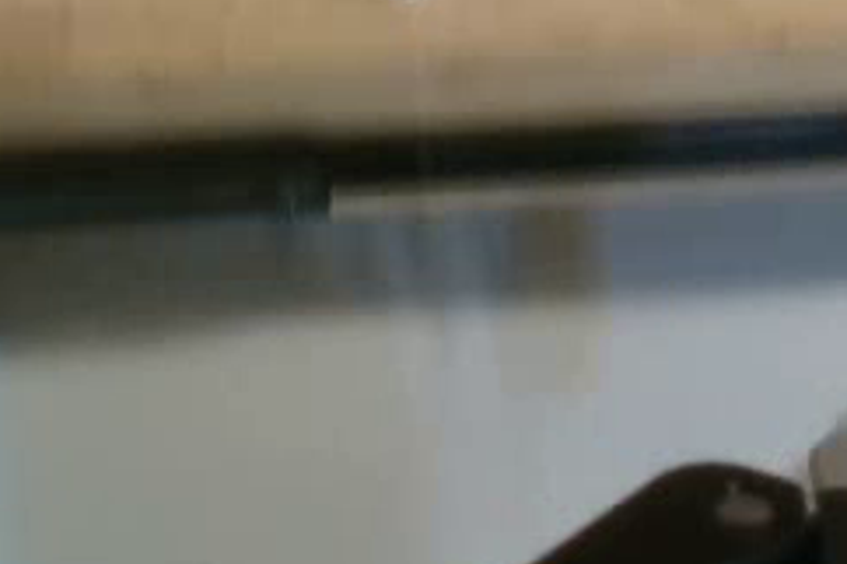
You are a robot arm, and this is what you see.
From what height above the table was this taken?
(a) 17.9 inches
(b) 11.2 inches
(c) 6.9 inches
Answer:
(a)
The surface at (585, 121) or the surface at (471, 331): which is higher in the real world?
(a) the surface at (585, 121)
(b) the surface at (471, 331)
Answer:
(a)
